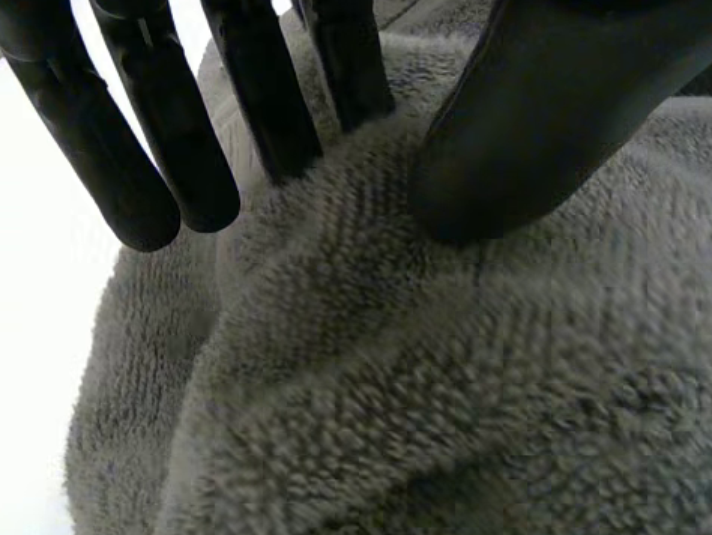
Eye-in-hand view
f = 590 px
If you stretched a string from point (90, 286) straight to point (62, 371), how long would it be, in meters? Estimated: 0.053 meters.
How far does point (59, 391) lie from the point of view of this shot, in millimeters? Somewhere near 283 millimeters.
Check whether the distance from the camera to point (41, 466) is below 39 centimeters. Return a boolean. true
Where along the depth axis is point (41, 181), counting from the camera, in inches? Approximately 15.9 inches.
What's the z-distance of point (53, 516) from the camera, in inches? Approximately 9.6 inches.
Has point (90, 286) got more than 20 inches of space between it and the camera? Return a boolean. false
